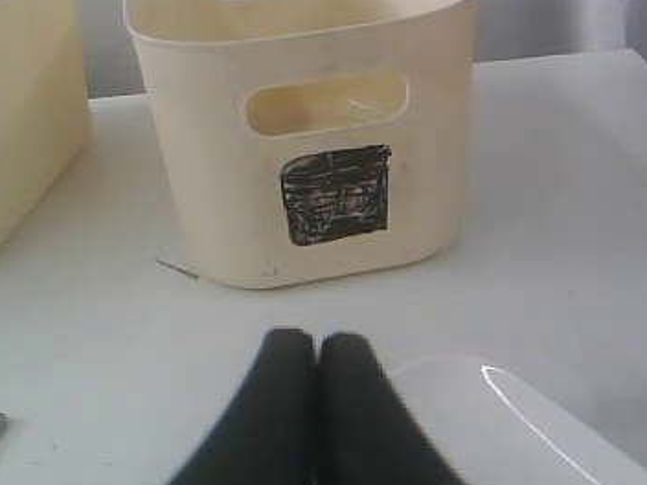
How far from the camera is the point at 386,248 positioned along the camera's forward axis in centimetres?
48.4

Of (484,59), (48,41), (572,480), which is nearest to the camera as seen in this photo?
(572,480)

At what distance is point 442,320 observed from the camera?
1.485ft

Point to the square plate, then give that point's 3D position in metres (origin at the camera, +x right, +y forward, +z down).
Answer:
(594, 484), at (0.102, 0.355, 0.090)

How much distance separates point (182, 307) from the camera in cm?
48.6

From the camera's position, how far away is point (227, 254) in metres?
0.477

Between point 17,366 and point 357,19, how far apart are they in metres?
0.324

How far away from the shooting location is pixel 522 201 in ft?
1.786

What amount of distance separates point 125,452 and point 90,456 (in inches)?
0.59

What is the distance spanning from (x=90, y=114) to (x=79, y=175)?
0.056m

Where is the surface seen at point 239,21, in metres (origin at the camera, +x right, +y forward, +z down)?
(-0.059, 0.623, -0.155)

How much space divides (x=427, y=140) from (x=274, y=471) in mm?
372

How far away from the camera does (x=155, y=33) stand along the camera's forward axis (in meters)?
0.526

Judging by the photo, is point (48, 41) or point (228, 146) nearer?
point (228, 146)

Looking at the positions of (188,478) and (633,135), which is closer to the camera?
(188,478)

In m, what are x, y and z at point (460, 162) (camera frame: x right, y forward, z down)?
(0.072, 0.473, -0.042)

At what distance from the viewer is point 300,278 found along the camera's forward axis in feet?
1.595

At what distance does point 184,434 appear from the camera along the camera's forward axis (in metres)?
0.404
